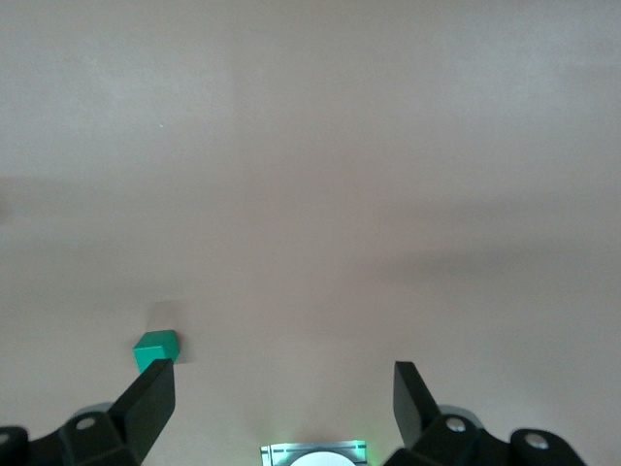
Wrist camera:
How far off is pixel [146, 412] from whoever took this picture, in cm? 12 cm.
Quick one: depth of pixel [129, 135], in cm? 54 cm.
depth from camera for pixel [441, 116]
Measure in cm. 54 cm.
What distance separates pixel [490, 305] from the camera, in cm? 63 cm.
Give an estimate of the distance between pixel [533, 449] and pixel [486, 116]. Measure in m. 0.54 m.
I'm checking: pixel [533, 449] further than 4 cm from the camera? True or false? True.
